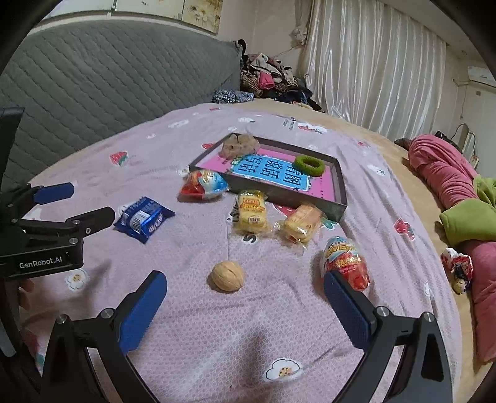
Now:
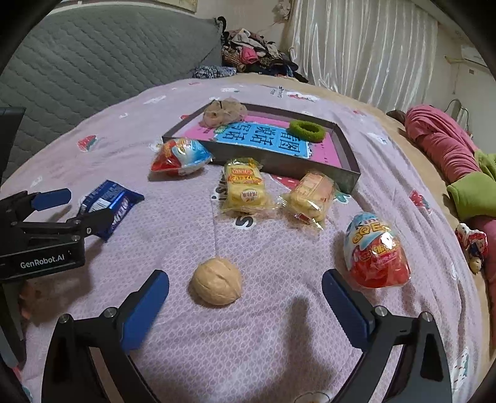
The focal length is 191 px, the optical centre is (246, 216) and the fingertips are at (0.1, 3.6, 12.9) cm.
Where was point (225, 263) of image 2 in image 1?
[234, 263]
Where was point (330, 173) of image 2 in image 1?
[321, 205]
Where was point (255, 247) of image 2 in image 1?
[256, 256]
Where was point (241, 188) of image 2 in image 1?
[249, 214]
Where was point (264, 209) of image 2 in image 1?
[264, 231]
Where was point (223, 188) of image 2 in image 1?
[236, 213]
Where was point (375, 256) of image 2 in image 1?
[338, 267]
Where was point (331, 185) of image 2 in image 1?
[319, 215]
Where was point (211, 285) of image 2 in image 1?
[224, 275]
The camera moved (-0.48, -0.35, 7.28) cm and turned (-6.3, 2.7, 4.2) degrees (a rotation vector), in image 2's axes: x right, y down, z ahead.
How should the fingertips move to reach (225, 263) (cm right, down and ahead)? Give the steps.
Same point in image 1: (234, 263)
Lens distortion: small
Corrected for the turn = (234, 263) rotated by (6.3, -2.7, -4.2) degrees = (228, 242)
Parallax in y = 242 − 263 = -21 px
Pixels from centre = 242 − 216 = 26 px
Depth = (focal length × move down − pixels from centre × move ahead) ÷ parallax = (191 × (-0.35) − 26 × 7.28) ÷ (-21) = (-66.85 − 189.28) ÷ (-21) = -256.13 ÷ (-21) = 12.2 cm
Right of the camera = (x − centre x) × depth ÷ focal length = (225 − 246) × 12.2 ÷ 191 = -1.3 cm
Down from the camera = (y − centre y) × depth ÷ focal length = (263 − 216) × 12.2 ÷ 191 = 3.0 cm
Offset = (right, down, depth) − fingertips = (-1.3, 3.0, 12.2) − (0.1, 3.6, 12.9) = (-1.4, -0.6, -0.7) cm
Would closing now pinch that exact spot? yes
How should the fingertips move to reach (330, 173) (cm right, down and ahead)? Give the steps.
Same point in image 1: (321, 205)
Lens distortion: too large to triangulate
Estimated depth ≈ 24.1 cm
Right of the camera ≈ 11.6 cm
Down from the camera ≈ -5.9 cm
Offset = (right, down, depth) − fingertips = (11.6, -5.9, 24.1) − (0.1, 3.6, 12.9) = (11.5, -9.5, 11.2) cm
Would closing now pinch that exact spot? no
